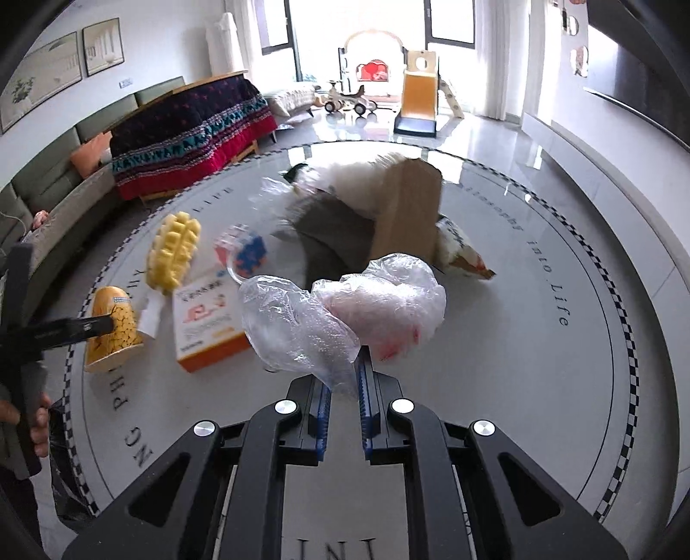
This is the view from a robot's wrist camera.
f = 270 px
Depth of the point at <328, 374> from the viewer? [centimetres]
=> around 10.0 cm
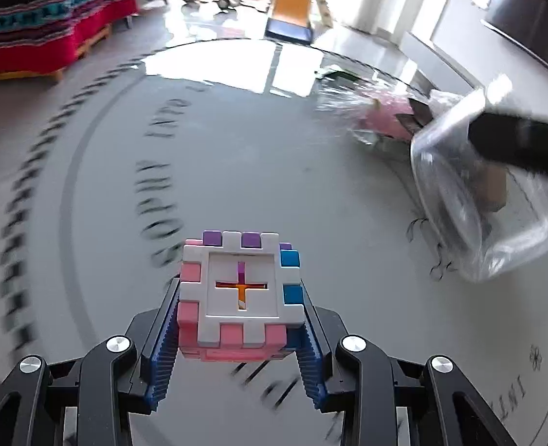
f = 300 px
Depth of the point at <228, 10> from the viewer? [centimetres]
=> around 224.6 cm
